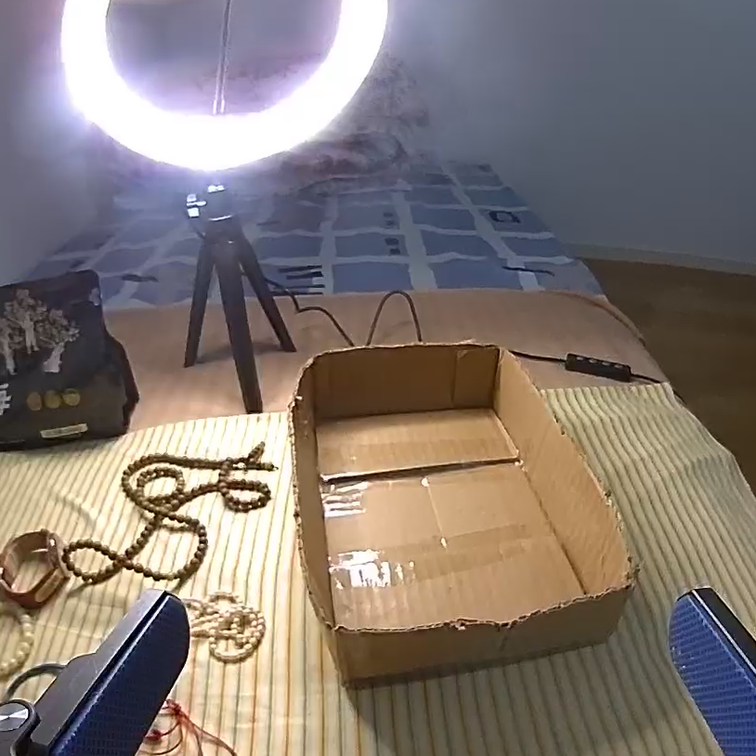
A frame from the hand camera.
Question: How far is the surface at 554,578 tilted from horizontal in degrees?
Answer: 2

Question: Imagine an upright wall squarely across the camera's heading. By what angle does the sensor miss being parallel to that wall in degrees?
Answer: 31

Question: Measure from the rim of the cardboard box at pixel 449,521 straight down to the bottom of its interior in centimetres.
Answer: 6

